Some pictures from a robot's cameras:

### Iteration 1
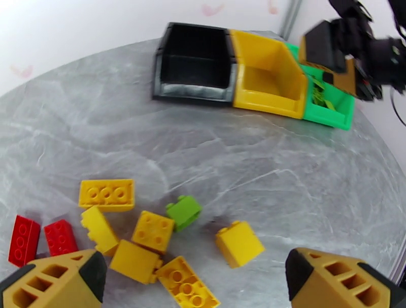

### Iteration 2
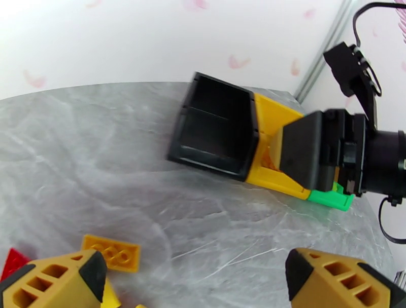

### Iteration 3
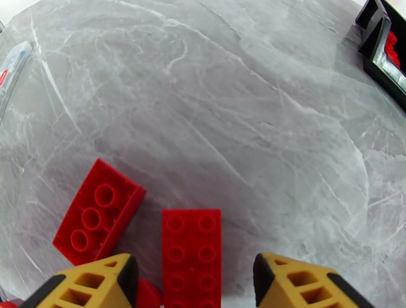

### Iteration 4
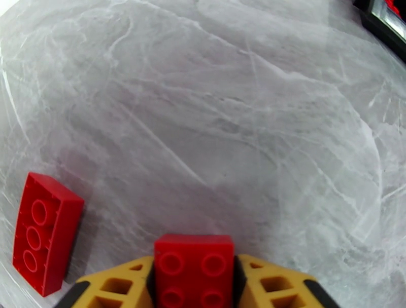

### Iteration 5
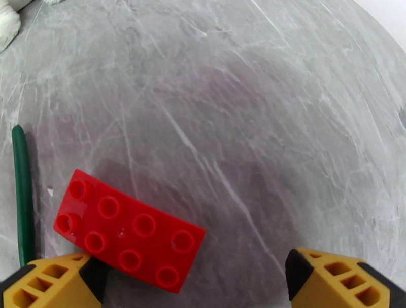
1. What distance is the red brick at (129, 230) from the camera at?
About 7 cm from the camera.
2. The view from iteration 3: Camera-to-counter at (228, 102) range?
Looks like 15 cm.
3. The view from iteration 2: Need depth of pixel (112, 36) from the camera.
Roughly 34 cm.
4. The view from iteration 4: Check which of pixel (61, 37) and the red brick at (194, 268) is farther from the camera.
Looks like pixel (61, 37).
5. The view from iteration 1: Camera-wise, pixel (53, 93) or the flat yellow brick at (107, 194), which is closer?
I'd say the flat yellow brick at (107, 194).
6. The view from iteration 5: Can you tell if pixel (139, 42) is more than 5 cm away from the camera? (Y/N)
Y
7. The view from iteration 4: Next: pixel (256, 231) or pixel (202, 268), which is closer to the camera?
Pixel (202, 268) is nearer the lens.
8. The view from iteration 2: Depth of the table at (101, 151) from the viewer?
Around 30 cm.
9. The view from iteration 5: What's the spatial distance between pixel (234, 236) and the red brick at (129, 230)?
Around 5 cm, point to point.
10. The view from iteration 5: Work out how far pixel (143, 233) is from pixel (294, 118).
Roughly 11 cm.
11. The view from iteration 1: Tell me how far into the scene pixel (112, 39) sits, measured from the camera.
Depth: 39 cm.
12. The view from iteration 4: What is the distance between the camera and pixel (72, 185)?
About 10 cm.
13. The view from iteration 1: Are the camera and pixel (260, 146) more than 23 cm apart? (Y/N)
Y
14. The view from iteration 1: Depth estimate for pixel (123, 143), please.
Maybe 28 cm.
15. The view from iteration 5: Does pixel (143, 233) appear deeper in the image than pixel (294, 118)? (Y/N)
N
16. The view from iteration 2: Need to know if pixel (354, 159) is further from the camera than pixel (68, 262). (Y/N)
Y
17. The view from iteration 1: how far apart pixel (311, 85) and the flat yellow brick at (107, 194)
34 cm
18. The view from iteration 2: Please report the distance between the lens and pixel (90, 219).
Maybe 23 cm.
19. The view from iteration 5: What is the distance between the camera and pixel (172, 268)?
It's 7 cm away.
